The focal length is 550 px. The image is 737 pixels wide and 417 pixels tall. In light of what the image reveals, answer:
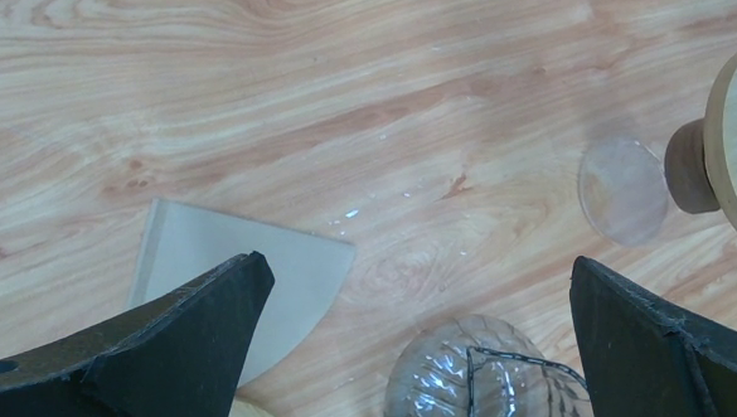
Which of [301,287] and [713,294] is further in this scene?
[713,294]

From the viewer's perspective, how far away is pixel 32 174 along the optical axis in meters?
0.301

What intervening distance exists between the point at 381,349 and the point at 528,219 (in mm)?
135

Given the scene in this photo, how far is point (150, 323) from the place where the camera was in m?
0.098

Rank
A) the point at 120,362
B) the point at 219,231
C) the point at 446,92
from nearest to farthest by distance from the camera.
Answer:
the point at 120,362 < the point at 219,231 < the point at 446,92

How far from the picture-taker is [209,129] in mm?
326

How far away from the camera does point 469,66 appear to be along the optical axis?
1.230 feet

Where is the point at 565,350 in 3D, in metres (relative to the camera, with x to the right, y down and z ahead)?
(0.137, 0.099, 0.369)

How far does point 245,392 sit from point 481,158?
0.686 ft

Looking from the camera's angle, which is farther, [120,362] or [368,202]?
[368,202]

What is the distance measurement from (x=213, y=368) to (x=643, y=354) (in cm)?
8.7

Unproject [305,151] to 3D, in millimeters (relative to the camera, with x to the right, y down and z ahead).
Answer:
(-38, -35, 339)

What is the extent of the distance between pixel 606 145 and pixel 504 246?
0.119 metres

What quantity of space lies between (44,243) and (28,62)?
0.098m

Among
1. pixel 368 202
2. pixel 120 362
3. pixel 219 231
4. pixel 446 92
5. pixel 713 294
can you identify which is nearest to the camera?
pixel 120 362

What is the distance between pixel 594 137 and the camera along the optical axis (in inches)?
15.55

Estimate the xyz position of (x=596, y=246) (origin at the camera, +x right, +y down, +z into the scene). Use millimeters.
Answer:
(167, 28, 385)

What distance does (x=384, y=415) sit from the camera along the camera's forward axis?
316mm

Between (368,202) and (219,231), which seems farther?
(368,202)

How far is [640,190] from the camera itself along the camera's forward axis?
1.314 ft

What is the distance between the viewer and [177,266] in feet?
1.027

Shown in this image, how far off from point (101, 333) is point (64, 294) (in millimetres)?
234

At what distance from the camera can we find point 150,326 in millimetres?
96
